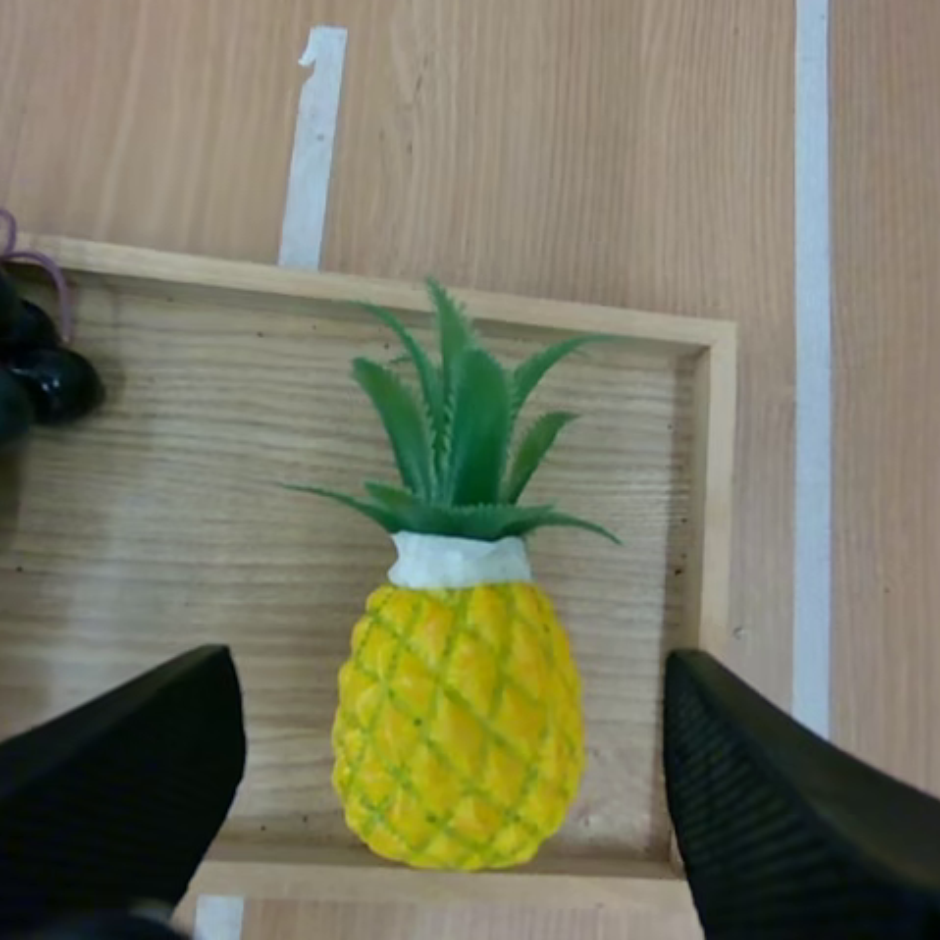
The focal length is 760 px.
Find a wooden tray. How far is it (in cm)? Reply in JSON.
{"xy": [138, 532], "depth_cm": 20.6}
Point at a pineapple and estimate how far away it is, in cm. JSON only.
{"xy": [458, 725], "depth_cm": 15.3}
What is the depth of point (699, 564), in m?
0.210
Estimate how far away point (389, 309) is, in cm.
21.0
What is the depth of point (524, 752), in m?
0.156
